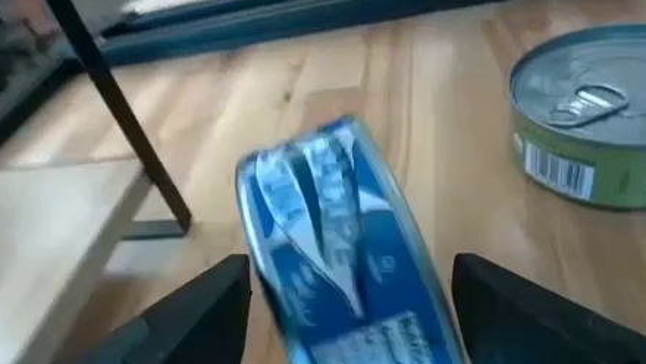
Query: Need the farther of point [436, 301] and point [492, 65] from the camera.
(A) point [436, 301]
(B) point [492, 65]
Result: (B) point [492, 65]
Query: Quick one: depth of the blue-labelled tin @ [348, 300]?
(A) 15.5 cm
(B) 9.4 cm
Result: (B) 9.4 cm
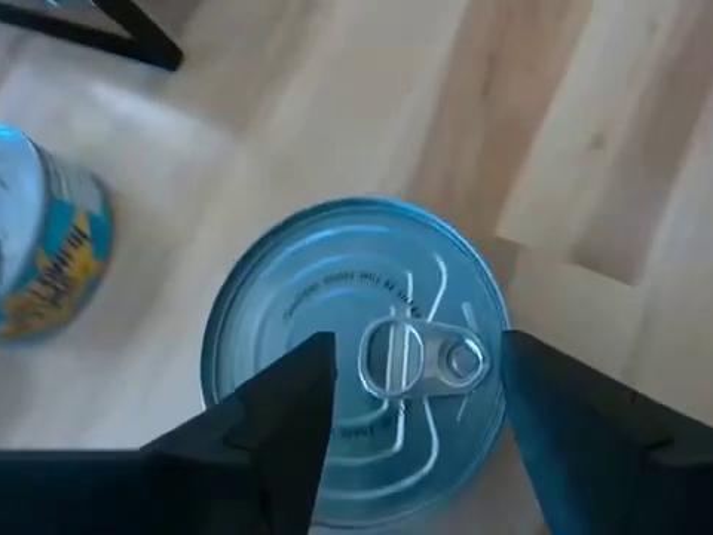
Query: Need the farther of point [455, 94] and the silver pull-tab can @ [354, 349] from the camera.
(A) point [455, 94]
(B) the silver pull-tab can @ [354, 349]
Result: (A) point [455, 94]
Query: Quick one: depth of point [305, 269]?
(A) 4.6 cm
(B) 21.9 cm
(C) 7.8 cm
(D) 13.1 cm
Result: (D) 13.1 cm
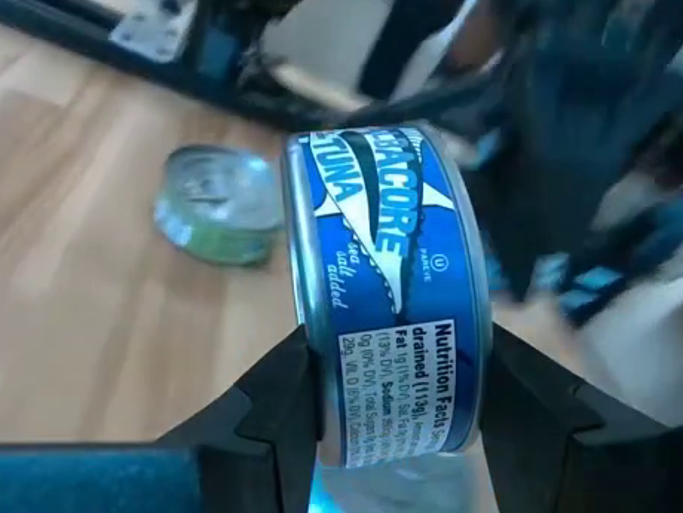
Query: Need the farther of point [55, 92] and point [314, 170] from the camera.
(A) point [314, 170]
(B) point [55, 92]
Result: (B) point [55, 92]
Query: Quick one: depth of the blue-labelled tin @ [382, 275]?
(A) 2.3 cm
(B) 4.5 cm
(C) 16.9 cm
(D) 8.7 cm
Result: (D) 8.7 cm
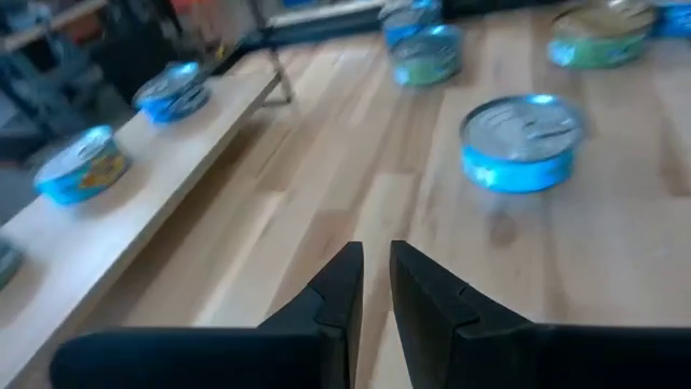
Query: Need the farther of the blue-sided tin @ [522, 141] and point [302, 57] from the camera.
(A) the blue-sided tin @ [522, 141]
(B) point [302, 57]
Result: (B) point [302, 57]
Query: Quick one: depth of point [170, 117]?
(A) 42.0 cm
(B) 183.9 cm
(C) 20.1 cm
(D) 87.9 cm
Result: (A) 42.0 cm
